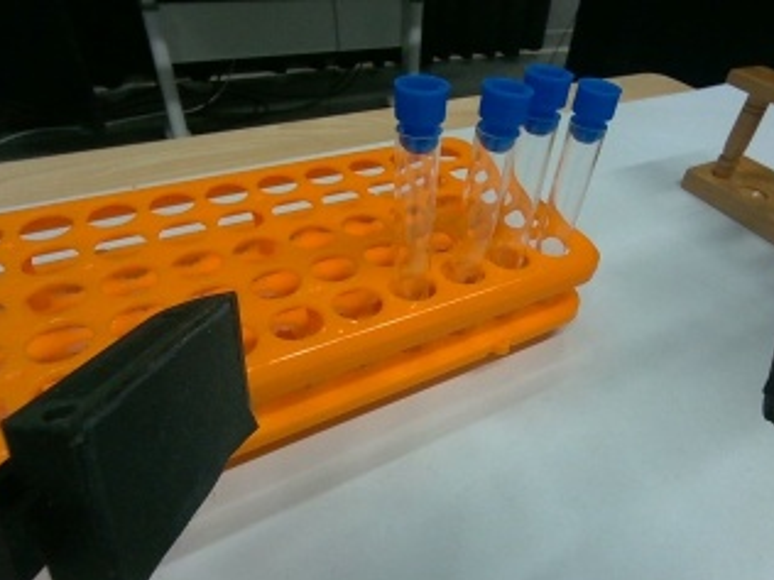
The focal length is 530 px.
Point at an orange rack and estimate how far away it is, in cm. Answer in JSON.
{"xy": [57, 272], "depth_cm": 18.7}
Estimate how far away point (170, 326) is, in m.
0.074
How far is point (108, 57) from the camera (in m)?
1.755
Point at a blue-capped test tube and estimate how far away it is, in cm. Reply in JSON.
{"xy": [422, 91], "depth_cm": 15.3}
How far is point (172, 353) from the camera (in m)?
0.069
